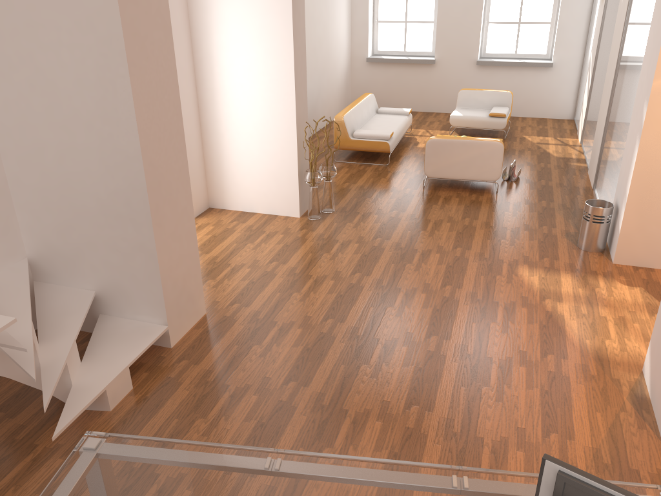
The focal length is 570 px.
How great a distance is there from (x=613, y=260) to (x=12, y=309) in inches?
191

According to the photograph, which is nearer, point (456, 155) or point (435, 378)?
point (435, 378)

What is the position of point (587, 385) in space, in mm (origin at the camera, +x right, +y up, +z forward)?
(1643, -883, 3666)

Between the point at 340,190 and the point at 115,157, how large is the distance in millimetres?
3877

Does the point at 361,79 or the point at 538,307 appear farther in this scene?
the point at 361,79

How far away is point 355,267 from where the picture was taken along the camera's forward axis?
17.1 feet

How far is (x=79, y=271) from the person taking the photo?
4.07 meters

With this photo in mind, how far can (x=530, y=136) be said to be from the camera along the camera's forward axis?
9475 mm

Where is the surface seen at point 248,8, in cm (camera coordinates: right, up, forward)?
(-80, 232, 556)

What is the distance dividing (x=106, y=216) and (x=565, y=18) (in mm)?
9122

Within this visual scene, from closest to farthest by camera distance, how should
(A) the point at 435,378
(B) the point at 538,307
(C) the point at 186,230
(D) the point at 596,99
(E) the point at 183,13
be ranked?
(A) the point at 435,378
(C) the point at 186,230
(B) the point at 538,307
(E) the point at 183,13
(D) the point at 596,99

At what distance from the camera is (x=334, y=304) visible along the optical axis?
4.63 metres

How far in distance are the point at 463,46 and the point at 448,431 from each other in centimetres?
894

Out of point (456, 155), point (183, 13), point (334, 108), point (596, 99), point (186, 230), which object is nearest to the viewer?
point (186, 230)

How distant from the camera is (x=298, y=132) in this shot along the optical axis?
5.99 m

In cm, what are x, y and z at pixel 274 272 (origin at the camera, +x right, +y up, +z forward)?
(-50, -22, 515)

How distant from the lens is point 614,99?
20.9 ft

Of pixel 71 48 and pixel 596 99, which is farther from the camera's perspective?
pixel 596 99

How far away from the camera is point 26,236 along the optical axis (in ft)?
13.4

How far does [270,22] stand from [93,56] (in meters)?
2.60

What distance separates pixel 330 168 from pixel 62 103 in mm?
3167

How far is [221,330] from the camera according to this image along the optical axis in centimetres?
429

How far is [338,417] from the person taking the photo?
135 inches
